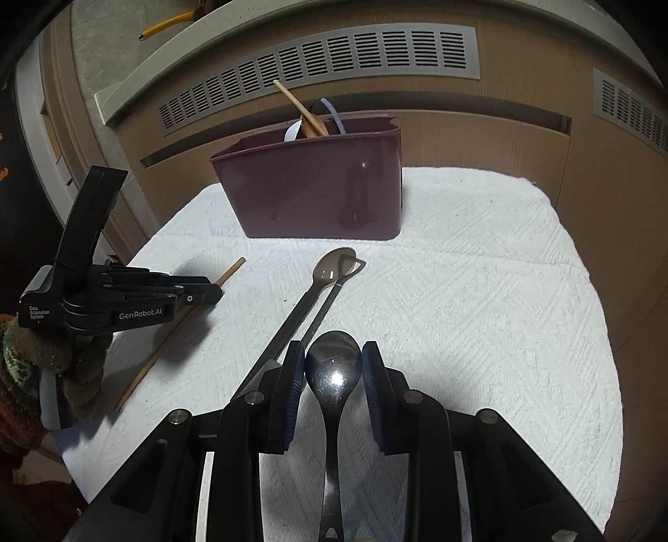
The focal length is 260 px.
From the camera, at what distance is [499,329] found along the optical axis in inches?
6.02

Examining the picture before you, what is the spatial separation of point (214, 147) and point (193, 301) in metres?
0.369

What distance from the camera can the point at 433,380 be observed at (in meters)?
0.142

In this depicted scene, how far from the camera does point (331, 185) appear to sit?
0.690ft

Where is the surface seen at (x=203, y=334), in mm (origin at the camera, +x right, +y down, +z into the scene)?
(-111, 45, 199)

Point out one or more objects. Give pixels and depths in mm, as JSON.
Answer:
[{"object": "metal spoon", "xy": [333, 375], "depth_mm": 109}, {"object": "brown spoon", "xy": [334, 265], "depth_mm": 226}, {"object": "white cloth", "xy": [480, 292], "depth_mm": 178}]

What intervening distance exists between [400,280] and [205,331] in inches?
6.70

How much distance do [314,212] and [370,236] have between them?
2.30 inches

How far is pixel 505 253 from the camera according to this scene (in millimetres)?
199

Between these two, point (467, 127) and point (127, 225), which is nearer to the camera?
point (467, 127)

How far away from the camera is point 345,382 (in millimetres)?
108

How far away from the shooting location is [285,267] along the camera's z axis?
9.43 inches

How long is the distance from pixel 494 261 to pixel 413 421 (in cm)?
18.4

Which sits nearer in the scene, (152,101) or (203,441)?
(203,441)

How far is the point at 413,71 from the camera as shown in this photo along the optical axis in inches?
9.35

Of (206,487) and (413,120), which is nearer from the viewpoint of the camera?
(206,487)

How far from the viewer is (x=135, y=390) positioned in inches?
6.48

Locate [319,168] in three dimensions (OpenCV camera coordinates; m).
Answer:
(-0.011, -0.096, 0.200)
